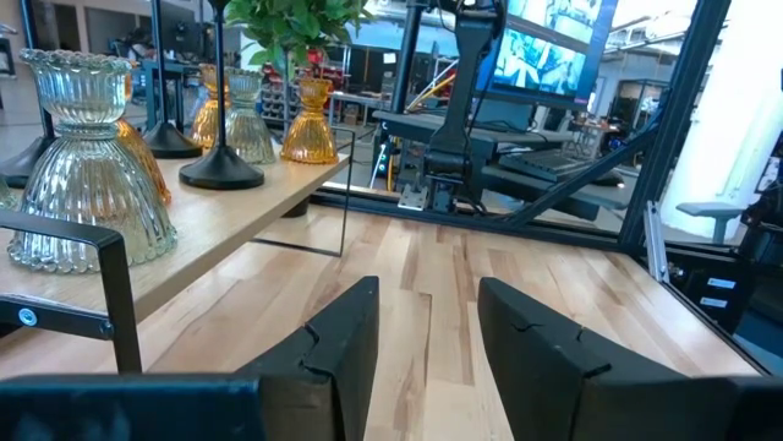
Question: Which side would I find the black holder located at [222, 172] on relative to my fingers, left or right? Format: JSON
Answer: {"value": "left"}

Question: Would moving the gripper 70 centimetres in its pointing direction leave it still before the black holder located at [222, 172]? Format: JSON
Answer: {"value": false}

